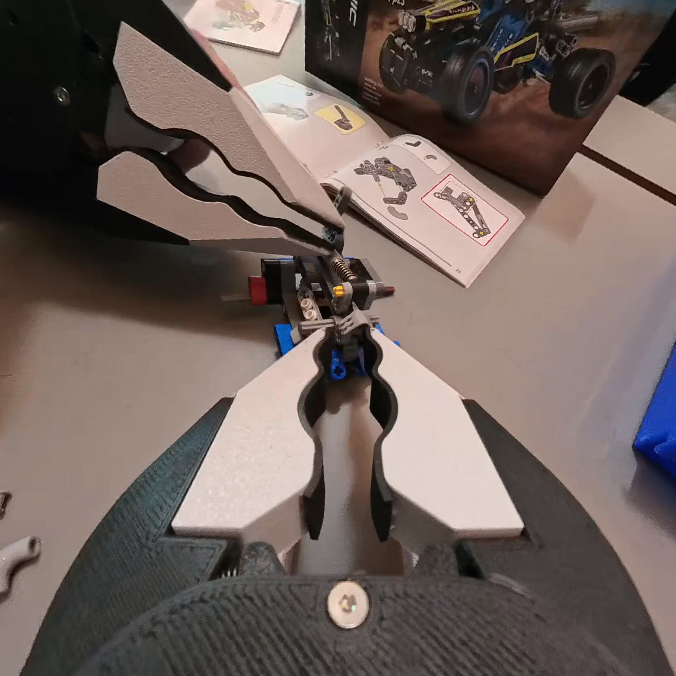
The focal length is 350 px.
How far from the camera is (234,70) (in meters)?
0.352

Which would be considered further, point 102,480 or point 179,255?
point 179,255

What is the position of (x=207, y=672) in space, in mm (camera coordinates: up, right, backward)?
(-42, -16, -41)

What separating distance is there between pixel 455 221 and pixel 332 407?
17.4 cm

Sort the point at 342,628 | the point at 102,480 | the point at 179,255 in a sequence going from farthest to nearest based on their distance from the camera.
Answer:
1. the point at 179,255
2. the point at 102,480
3. the point at 342,628

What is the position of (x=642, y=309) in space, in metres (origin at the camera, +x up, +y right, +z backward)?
(0.018, 0.215, -0.240)

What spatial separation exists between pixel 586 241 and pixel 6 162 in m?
0.354

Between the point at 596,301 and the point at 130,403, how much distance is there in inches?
11.52

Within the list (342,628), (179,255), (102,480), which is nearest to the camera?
(342,628)

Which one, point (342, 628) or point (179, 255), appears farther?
point (179, 255)

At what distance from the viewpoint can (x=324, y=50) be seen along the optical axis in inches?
13.10

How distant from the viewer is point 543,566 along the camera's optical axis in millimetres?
54

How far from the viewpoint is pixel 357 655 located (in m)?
0.042

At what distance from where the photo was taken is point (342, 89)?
0.344 m

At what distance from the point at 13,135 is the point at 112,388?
10.8 cm

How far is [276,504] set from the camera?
0.214 ft

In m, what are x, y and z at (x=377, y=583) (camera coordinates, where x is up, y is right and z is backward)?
(-0.037, 0.006, -0.049)

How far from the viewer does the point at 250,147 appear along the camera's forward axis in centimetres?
14.4

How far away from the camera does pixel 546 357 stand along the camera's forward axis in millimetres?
208

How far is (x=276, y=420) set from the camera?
0.086 m

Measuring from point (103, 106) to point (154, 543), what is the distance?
0.171m

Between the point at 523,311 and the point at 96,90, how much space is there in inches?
9.60
